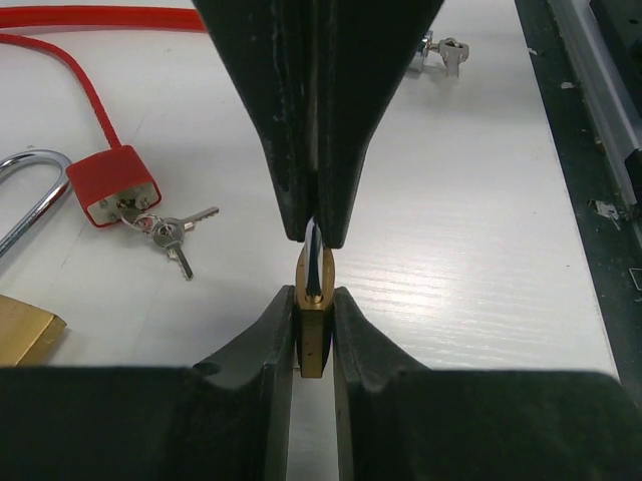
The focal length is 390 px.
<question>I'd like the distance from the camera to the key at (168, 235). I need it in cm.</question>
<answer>The depth is 18.1 cm.</answer>
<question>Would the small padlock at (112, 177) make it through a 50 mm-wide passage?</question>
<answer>Yep.</answer>
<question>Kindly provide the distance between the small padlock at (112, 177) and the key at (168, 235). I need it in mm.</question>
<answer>37 mm or so.</answer>
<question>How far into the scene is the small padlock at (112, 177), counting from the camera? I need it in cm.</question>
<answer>The camera is 17.9 cm from the small padlock at (112, 177).</answer>
